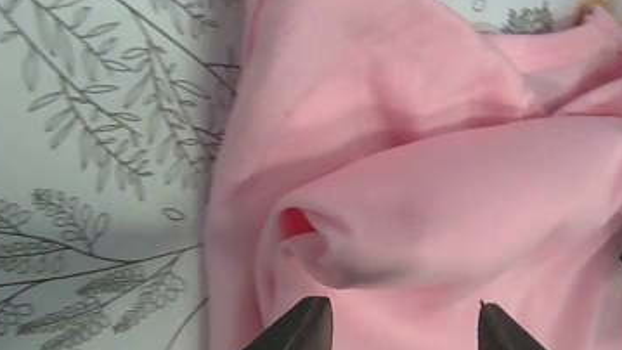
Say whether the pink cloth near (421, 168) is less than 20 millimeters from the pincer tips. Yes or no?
no
